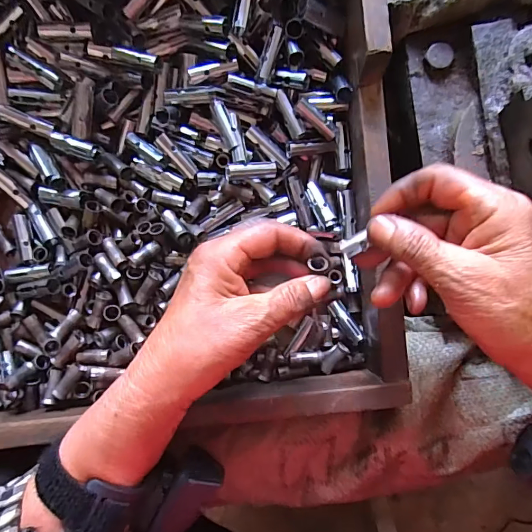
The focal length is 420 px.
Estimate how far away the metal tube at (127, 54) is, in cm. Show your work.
Edges: (85, 48), (158, 63)
True span ≈ 5.3 cm
Span in the image = √((158 − 85)² + (63 − 48)²) = 75 px
Distance = focal length × true span ÷ span in the image = 420 × 5.3 ÷ 75 = 29.7 cm
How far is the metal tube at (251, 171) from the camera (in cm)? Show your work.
Edges: (225, 173), (277, 169)
True span ≈ 3.9 cm
Span in the image = √((277 − 225)² + (173 − 169)²) = 52 px
Distance = focal length × true span ÷ span in the image = 420 × 3.9 ÷ 52 = 31.5 cm
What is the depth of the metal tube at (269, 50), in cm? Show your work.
Edges: (278, 24), (259, 82)
True span ≈ 4.4 cm
Span in the image = √((278 − 259)² + (82 − 24)²) = 61 px
Distance = focal length × true span ÷ span in the image = 420 × 4.4 ÷ 61 = 30.3 cm
